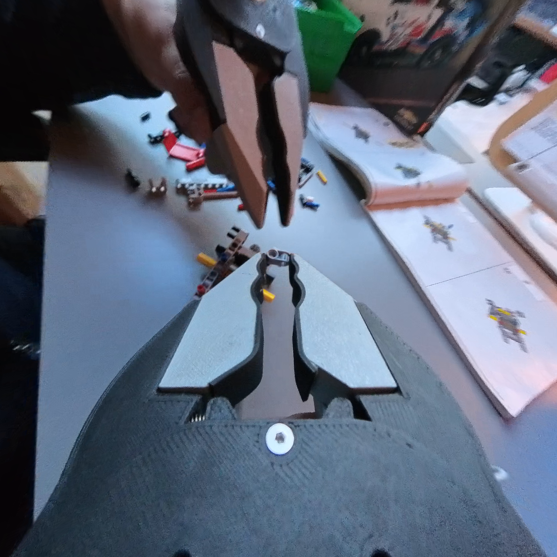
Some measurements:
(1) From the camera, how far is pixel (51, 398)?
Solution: 5.6 in
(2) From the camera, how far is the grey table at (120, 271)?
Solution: 7.6 in
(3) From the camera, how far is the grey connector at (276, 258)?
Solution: 5.8 in
